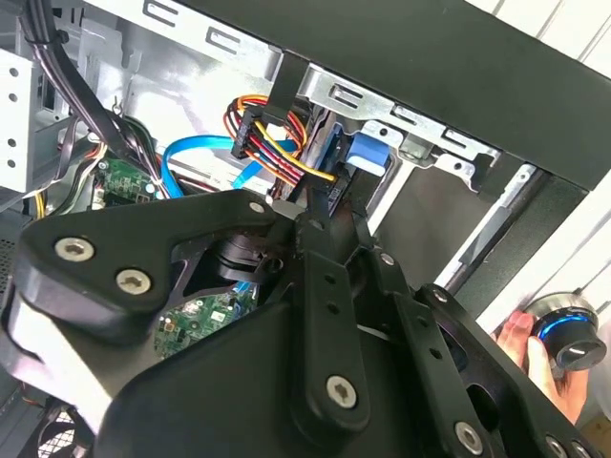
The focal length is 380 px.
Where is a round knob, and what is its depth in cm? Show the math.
Location: (571, 345)
Edge pixels: (553, 293), (580, 370)
Apparent size = sqrt((580 - 553)^2 + (370 - 293)^2) = 82 px
Actual size: about 7.7 cm
Distance from the camera = focal length * actual size / apparent size = 380 * 7.7 / 82 = 35.7 cm
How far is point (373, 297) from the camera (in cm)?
10.8
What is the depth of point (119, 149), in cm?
22.3
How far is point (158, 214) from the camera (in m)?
0.087
